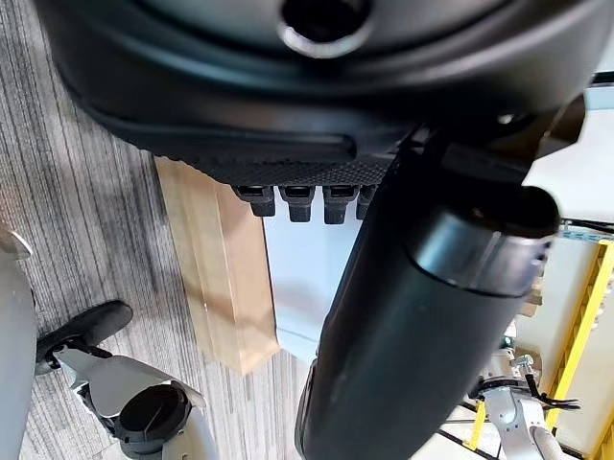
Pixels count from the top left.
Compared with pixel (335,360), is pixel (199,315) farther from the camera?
Yep.
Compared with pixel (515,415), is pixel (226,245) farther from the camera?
Yep.
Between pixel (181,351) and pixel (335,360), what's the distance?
77.6 cm.
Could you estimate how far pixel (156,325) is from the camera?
65.6 cm.
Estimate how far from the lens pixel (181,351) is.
71.9 cm.
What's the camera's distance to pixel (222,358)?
67.8 cm.
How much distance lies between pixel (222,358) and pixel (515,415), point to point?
57.2 cm.
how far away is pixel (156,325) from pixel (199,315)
8.9 cm.
